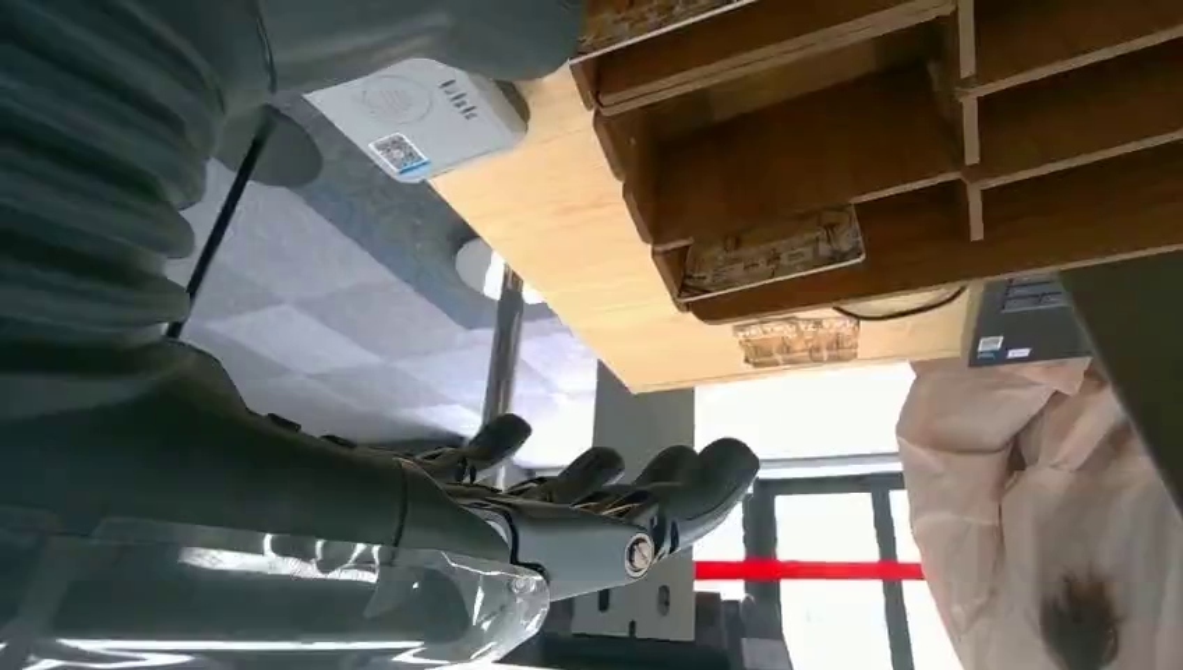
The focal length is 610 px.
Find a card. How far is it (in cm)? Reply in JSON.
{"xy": [770, 251], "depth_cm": 18.3}
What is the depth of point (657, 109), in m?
0.225
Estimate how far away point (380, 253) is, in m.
1.861
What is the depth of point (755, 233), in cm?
19.6
